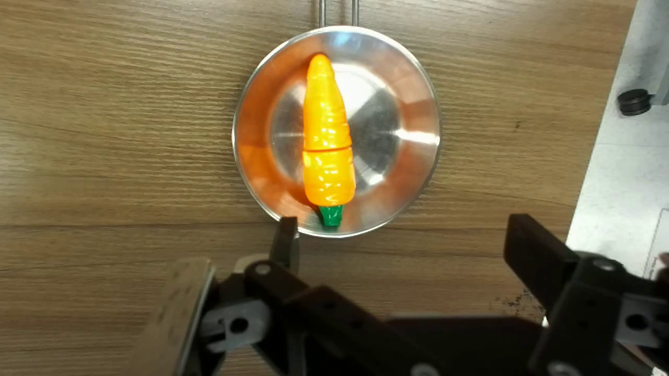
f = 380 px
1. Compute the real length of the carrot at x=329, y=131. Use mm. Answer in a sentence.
The longest visible dimension of the carrot at x=329, y=131 is 117 millimetres.
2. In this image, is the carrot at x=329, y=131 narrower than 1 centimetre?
No.
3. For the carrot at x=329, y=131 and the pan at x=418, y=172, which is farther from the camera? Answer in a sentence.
From the camera's viewpoint, the farther of the carrot at x=329, y=131 and the pan at x=418, y=172 is the pan.
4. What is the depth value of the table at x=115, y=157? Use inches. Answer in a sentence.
Along the camera's viewing axis, the table at x=115, y=157 is 10.3 inches out.
